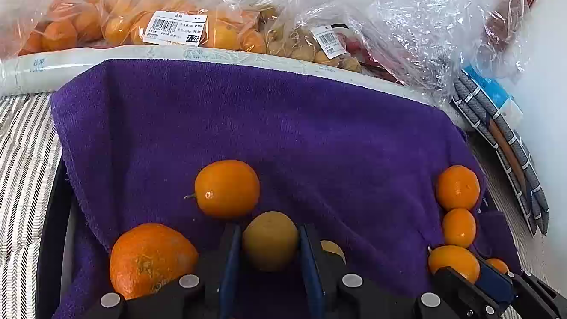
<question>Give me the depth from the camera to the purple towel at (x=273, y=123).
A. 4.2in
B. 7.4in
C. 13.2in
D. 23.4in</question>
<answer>B.</answer>
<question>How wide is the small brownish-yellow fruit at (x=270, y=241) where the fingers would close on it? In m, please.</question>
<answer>0.027m</answer>
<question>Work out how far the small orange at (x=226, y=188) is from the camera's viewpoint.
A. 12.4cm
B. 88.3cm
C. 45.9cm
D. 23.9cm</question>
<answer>A.</answer>
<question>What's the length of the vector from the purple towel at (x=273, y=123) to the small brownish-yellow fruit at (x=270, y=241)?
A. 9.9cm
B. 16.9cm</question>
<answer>A.</answer>
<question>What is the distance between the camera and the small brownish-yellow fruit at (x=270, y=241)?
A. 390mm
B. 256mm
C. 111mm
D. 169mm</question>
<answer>C.</answer>
